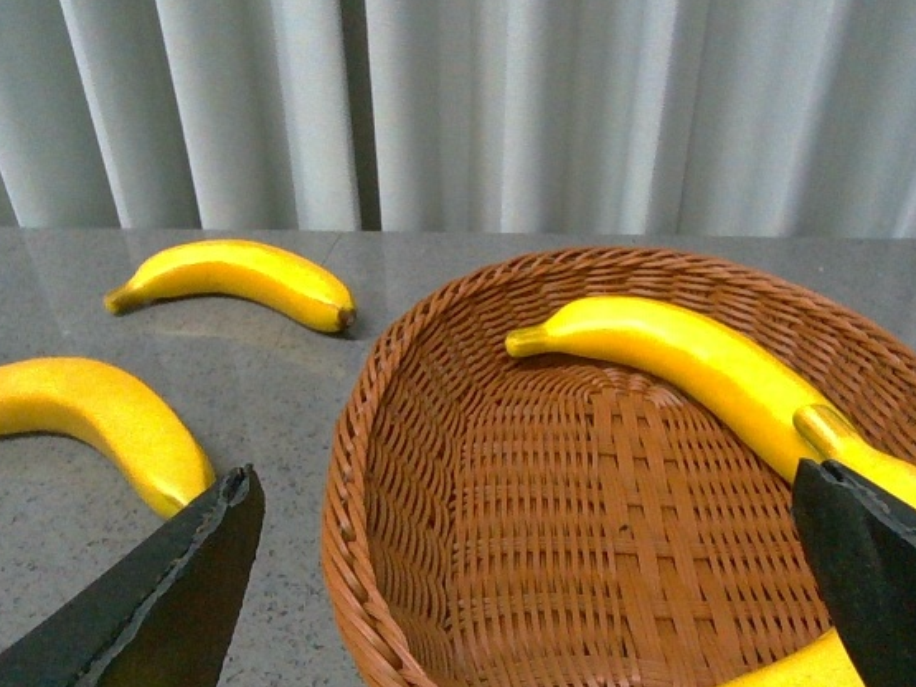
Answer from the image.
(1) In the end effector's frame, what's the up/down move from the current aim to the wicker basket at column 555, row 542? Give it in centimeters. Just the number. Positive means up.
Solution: -14.4
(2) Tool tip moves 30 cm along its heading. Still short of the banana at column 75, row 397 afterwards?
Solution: no
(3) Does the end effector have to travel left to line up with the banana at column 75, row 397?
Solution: yes
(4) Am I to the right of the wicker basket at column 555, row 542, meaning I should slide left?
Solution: no
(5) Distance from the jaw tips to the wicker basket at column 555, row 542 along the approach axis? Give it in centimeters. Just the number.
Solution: 11.8
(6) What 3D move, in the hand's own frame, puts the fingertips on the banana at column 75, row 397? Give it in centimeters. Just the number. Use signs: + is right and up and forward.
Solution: [-19.9, -12.3, 19.1]
